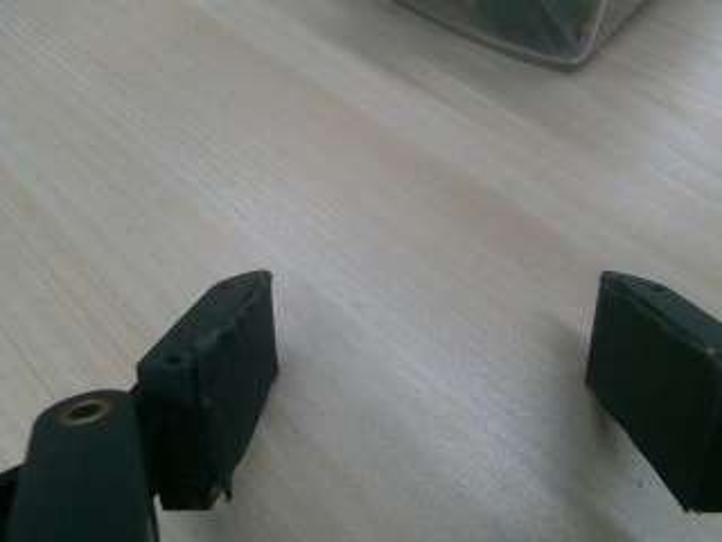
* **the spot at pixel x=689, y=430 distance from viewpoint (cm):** 6.3
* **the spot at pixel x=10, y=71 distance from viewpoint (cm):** 16.1
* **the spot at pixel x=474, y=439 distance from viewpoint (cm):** 9.8
